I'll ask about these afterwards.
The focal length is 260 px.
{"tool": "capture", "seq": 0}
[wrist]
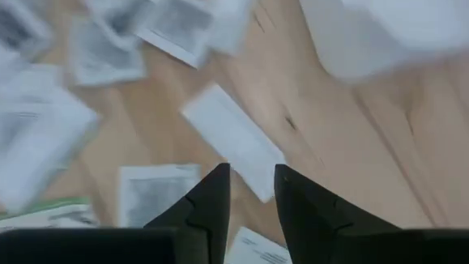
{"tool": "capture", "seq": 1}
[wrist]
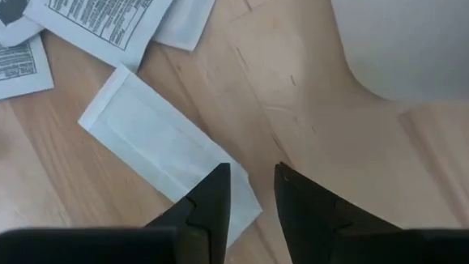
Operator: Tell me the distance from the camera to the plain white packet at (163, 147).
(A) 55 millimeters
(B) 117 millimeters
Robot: B
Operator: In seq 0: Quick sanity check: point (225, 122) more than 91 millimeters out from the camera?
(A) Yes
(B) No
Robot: A
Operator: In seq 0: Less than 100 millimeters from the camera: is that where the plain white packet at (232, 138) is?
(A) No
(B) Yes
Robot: A
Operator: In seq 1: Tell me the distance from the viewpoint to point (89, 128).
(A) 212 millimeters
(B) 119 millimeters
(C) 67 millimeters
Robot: B
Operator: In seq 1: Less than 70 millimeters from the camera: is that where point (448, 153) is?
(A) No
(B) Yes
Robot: A
